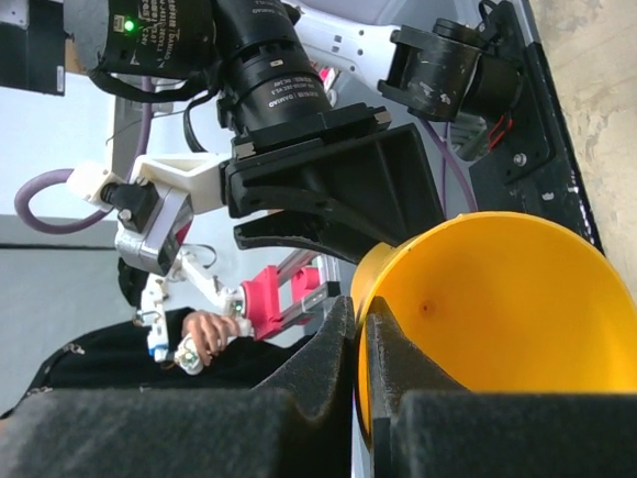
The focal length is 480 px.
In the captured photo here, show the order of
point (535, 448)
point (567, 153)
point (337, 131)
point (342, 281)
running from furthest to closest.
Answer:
point (342, 281) > point (567, 153) > point (337, 131) > point (535, 448)

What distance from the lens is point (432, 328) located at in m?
0.166

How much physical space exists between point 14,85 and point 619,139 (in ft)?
3.651

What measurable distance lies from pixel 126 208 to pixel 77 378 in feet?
2.664

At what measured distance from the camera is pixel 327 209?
9.41 inches

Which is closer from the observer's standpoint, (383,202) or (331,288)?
(383,202)

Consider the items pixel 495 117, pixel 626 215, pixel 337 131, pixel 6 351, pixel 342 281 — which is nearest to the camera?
pixel 337 131

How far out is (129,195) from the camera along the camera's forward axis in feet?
0.834

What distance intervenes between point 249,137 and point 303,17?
0.311 metres

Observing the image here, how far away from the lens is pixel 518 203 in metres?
0.488

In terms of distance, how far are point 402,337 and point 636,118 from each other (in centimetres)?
39.1

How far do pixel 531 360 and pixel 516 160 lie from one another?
1.251 ft

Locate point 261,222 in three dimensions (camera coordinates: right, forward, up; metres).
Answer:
(-0.033, 0.292, 0.010)

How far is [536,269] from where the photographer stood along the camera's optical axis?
0.467 ft

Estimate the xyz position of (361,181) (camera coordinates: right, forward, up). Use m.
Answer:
(0.023, 0.245, 0.029)

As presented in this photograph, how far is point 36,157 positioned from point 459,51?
2.584 m

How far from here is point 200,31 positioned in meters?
0.256

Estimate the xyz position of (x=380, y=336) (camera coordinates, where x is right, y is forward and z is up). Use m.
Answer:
(0.014, 0.103, -0.021)

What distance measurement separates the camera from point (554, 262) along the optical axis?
0.450 feet

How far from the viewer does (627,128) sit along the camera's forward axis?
0.383 meters

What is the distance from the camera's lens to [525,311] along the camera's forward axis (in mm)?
150

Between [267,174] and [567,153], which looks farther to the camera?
[567,153]

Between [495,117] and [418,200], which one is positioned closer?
[418,200]
